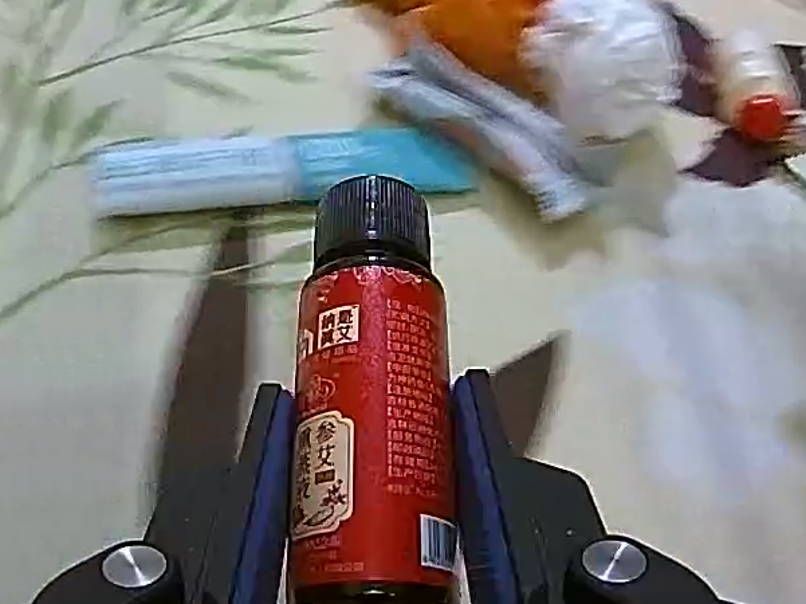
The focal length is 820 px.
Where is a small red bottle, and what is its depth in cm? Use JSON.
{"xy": [372, 536], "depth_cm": 9.8}
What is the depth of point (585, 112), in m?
0.218
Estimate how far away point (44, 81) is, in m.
0.209
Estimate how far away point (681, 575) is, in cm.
7.4
